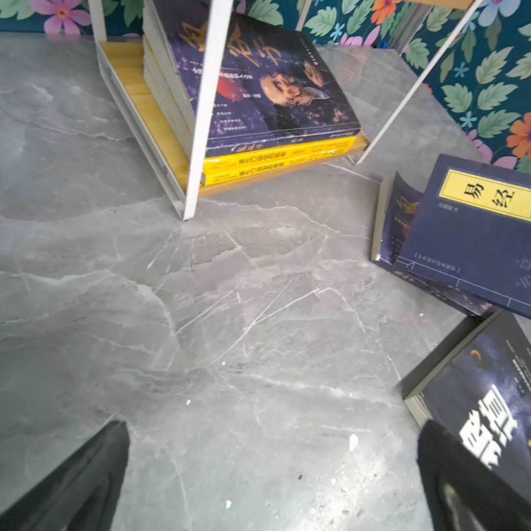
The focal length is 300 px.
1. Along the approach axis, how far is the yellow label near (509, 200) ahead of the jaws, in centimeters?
24.2 centimeters in the pointing direction.
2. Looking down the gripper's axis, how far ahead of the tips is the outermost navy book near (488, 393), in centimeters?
The outermost navy book near (488, 393) is 18.2 centimeters ahead.
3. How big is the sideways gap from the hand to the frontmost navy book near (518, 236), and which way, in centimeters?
Should be 25.6 centimeters to the right.
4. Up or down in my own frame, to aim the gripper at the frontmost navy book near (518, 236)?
For pointing at the frontmost navy book near (518, 236), the required vertical shift in gripper coordinates is down.
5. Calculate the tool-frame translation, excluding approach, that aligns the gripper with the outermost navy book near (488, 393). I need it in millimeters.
In the gripper's frame, pointing the fingers straight at the outermost navy book near (488, 393) calls for a shift of 251 millimeters to the right and 186 millimeters down.
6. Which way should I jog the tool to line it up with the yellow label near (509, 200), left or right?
I'm going with right.
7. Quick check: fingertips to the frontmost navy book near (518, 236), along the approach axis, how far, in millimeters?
Close to 225 millimeters.
